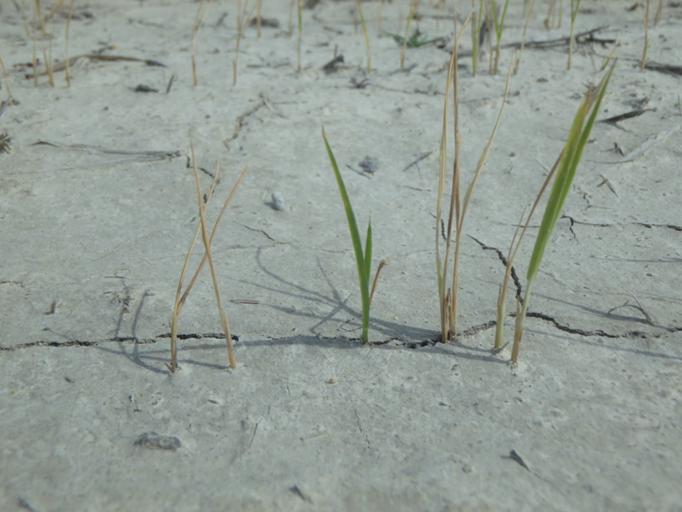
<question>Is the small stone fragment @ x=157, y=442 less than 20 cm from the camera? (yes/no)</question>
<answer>no</answer>
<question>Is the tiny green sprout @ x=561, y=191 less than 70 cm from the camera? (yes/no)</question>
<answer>yes</answer>
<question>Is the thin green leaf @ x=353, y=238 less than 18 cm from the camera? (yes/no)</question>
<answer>no</answer>
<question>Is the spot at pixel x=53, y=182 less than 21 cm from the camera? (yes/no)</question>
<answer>no</answer>
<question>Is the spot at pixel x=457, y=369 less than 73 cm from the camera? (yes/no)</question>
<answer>yes</answer>
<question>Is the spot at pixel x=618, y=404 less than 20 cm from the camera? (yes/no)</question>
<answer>no</answer>
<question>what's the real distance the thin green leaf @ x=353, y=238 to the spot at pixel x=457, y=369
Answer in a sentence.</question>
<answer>A straight line from the thin green leaf @ x=353, y=238 to the spot at pixel x=457, y=369 would be 7.0 cm long.</answer>
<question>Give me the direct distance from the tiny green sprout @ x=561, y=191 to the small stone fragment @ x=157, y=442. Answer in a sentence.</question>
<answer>A string stretched from the tiny green sprout @ x=561, y=191 to the small stone fragment @ x=157, y=442 would measure 17.2 cm.</answer>
